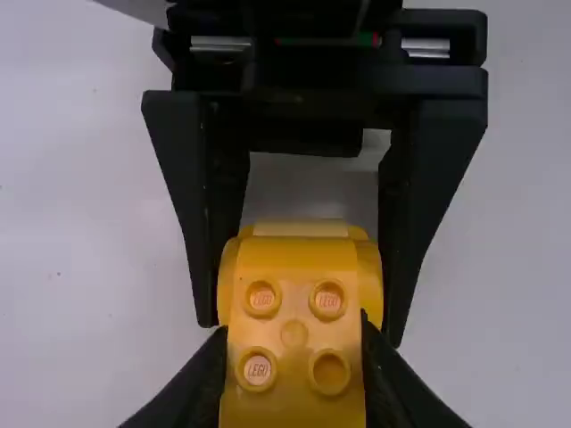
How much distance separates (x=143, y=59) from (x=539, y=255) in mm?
241

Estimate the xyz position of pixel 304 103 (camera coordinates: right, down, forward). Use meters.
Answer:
(0.003, -0.034, 0.104)

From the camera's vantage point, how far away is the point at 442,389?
0.13 metres

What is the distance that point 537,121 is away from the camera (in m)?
0.18

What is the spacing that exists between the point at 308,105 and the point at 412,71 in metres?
0.03

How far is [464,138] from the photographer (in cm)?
9.2

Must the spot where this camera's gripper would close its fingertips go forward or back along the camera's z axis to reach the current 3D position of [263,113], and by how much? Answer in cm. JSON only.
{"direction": "forward", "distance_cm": 1.9}

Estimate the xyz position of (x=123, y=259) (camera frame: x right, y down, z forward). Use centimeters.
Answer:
(-7.6, 1.9, 15.6)

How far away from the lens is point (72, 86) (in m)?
0.21

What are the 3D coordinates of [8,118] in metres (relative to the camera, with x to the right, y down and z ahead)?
(-0.165, -0.057, 0.200)

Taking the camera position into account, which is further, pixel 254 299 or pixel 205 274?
pixel 205 274

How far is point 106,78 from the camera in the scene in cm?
21.1

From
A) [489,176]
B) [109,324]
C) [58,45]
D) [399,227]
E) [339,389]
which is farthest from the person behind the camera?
[58,45]

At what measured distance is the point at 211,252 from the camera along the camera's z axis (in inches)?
4.38

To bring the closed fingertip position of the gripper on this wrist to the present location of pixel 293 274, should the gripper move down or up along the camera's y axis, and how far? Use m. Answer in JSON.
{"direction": "up", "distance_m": 0.020}

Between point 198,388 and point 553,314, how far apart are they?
0.14 meters

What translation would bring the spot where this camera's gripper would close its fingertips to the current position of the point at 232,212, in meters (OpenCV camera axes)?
(-0.023, -0.036, 0.036)

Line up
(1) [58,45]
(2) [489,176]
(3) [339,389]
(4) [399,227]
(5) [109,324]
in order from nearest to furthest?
(3) [339,389]
(4) [399,227]
(5) [109,324]
(2) [489,176]
(1) [58,45]

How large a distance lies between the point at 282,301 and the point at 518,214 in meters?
0.13

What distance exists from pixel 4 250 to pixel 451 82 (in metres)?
0.20

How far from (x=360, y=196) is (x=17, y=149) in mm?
186

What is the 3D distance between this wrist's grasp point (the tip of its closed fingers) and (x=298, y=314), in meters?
0.01

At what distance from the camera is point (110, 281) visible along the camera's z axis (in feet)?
0.50

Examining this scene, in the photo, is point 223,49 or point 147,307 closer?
point 223,49

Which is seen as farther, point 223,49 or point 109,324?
point 109,324

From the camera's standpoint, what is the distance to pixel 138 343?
13.8cm

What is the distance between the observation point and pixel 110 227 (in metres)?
0.16
